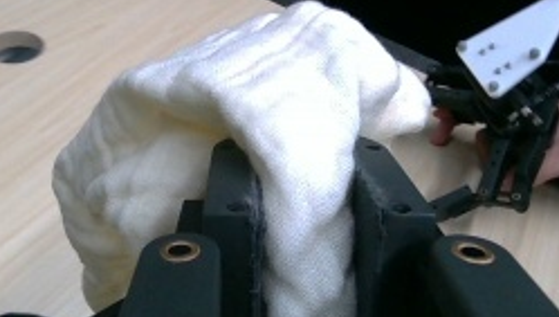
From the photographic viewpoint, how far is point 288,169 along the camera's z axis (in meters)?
0.09

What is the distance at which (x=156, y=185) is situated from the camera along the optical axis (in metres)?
0.12

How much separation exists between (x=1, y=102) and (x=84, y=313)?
196mm

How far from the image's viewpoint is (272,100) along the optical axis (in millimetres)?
95

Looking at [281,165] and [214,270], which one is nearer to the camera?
[214,270]

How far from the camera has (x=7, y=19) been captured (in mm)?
446

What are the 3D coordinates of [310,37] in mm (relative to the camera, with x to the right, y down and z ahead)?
(8, -30, 120)

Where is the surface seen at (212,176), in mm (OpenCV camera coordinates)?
(-12, 3, 89)

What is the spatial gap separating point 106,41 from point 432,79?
307mm

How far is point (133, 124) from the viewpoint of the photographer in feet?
0.40

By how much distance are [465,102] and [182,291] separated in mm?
389

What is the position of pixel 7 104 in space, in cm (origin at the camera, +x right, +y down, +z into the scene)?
(-21.8, -4.3, 37.8)

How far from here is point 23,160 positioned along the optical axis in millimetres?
347

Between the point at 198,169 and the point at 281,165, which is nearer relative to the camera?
the point at 281,165

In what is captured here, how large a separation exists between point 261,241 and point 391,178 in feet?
0.09

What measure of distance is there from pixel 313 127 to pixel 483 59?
292 millimetres

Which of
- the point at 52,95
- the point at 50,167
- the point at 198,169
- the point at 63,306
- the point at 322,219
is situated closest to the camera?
the point at 322,219

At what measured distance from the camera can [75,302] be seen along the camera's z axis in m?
0.29

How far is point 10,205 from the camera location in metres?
0.32

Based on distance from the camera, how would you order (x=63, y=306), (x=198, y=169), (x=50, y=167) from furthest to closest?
(x=50, y=167), (x=63, y=306), (x=198, y=169)

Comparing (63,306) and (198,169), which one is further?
(63,306)

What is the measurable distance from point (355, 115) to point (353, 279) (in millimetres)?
34

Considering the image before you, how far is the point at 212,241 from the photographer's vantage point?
7.3 centimetres
